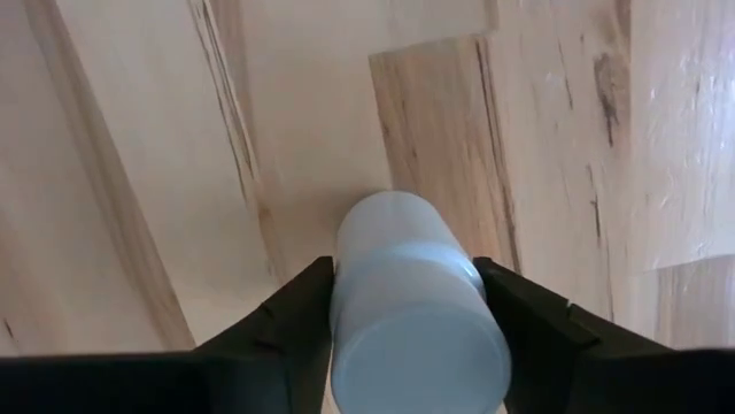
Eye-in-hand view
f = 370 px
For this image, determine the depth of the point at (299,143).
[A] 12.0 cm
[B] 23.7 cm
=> A
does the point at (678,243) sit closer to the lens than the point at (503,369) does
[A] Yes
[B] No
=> B
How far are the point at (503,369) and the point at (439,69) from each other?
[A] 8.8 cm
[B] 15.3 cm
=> A
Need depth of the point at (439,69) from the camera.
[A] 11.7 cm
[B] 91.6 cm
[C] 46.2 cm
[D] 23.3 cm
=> A
